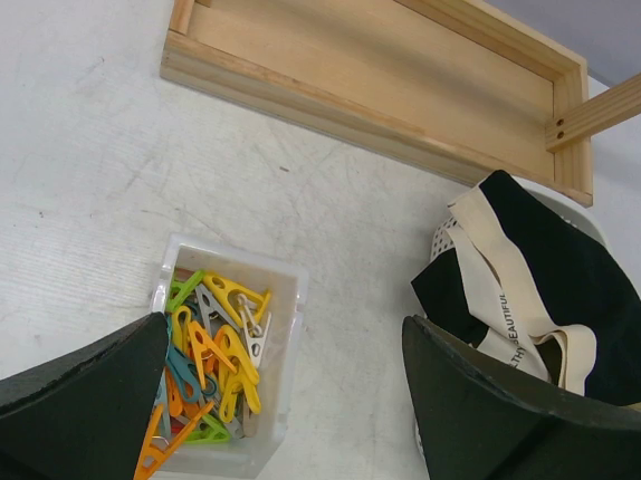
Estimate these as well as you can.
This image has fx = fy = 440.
Question: From the camera's view, which side of the gripper is the orange clip @ (163, 454) on, left or right?
Answer: left

Question: Sliding the camera sideways to centre the orange clip @ (163, 454), which way should it move, left or right?
Answer: left

